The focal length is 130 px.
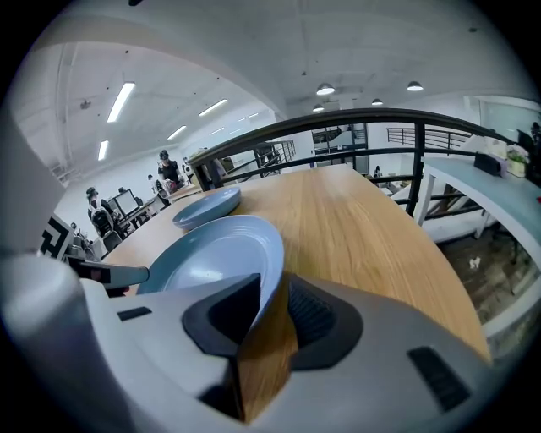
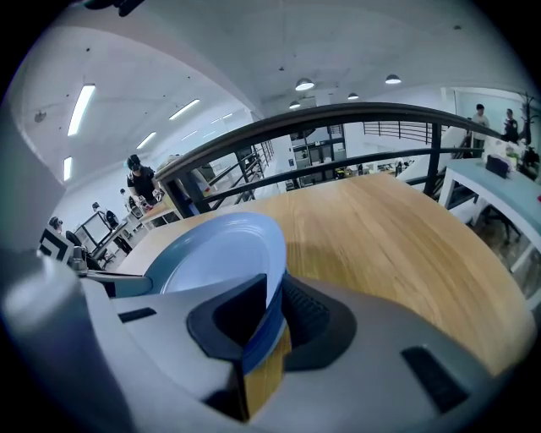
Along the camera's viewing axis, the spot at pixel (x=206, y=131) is 13ft out.
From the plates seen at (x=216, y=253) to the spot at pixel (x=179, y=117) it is 19ft.
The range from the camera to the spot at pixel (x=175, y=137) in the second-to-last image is 15ft.
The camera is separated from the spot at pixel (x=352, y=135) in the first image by 18ft.
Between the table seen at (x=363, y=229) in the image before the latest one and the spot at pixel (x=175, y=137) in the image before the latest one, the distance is 24ft.
